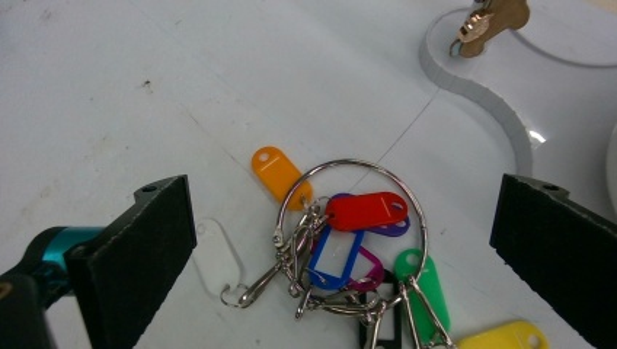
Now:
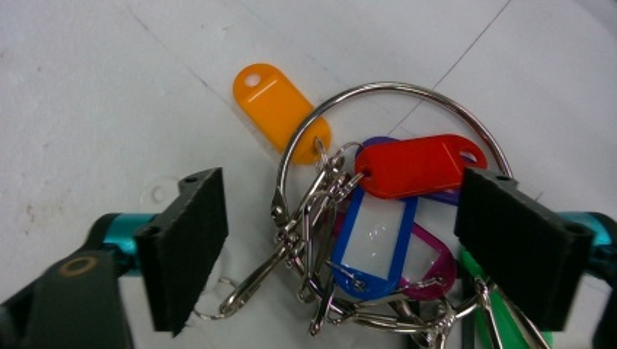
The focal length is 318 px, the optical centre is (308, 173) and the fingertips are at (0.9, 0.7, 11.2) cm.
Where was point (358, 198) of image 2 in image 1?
[327, 231]
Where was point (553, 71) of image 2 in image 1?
[451, 153]
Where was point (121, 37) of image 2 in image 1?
[181, 128]
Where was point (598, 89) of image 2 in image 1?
[477, 164]
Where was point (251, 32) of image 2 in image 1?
[263, 126]
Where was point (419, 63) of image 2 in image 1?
[369, 147]
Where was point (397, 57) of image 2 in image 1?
[356, 143]
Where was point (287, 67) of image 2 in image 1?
[286, 149]
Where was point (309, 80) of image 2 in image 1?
[299, 157]
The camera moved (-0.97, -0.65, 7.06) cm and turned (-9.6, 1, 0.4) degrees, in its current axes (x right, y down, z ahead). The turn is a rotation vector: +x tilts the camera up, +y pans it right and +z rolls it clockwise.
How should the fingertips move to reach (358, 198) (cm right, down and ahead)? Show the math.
In image 1: (327, 231)
Lens distortion: small
Corrected for the turn = (327, 231) rotated by (9.6, -1, -0.4) degrees = (321, 177)
Shift in x = 321 − 358 = -37 px
Pixels from centre = 321 − 308 = 13 px
Depth = (focal length × move right − pixels from centre × move ahead) / shift = (318 × (-0.97) − 13 × 7.06) / (-37) = (-308.46 − 91.78) / (-37) = -400.24 / (-37) = 10.8 cm
Right of the camera = (x − centre x) × depth / focal length = (358 − 308) × 10.8 / 318 = 1.7 cm
Down from the camera = (y − centre y) × depth / focal length = (198 − 173) × 10.8 / 318 = 0.8 cm
From the fingertips = (right, down, depth) − fingertips = (1.7, 0.8, 10.8) − (0.9, 0.7, 11.2) = (0.8, 0.1, -0.4) cm
Between the fingers? yes
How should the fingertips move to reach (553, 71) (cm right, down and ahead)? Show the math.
In image 1: (451, 153)
Lens distortion: small
Corrected for the turn = (451, 153) rotated by (9.6, -1, -0.4) degrees = (448, 98)
Shift in x = 448 − 553 = -105 px
Pixels from centre = 448 − 308 = 140 px
Depth = (focal length × move right − pixels from centre × move ahead) / shift = (318 × (-0.97) − 140 × 7.06) / (-105) = (-308.46 − 988.4) / (-105) = -1296.86 / (-105) = 12.4 cm
Right of the camera = (x − centre x) × depth / focal length = (553 − 308) × 12.4 / 318 = 9.6 cm
Down from the camera = (y − centre y) × depth / focal length = (71 − 173) × 12.4 / 318 = -4.0 cm
From the fingertips = (right, down, depth) − fingertips = (9.6, -4.0, 12.4) − (0.9, 0.7, 11.2) = (8.7, -4.7, 1.2) cm
Between the fingers? no
